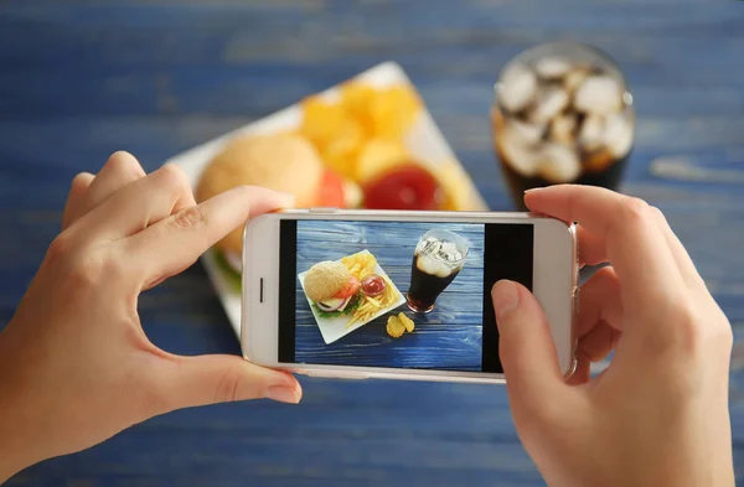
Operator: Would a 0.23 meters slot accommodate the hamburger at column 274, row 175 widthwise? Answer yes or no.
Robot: Yes.
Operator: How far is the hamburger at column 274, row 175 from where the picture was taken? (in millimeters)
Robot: 608 millimeters.
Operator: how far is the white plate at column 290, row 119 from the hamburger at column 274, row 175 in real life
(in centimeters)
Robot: 6.1 centimeters.
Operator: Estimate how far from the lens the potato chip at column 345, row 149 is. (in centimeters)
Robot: 64.2 centimeters.
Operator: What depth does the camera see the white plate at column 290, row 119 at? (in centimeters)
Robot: 65.5 centimeters.
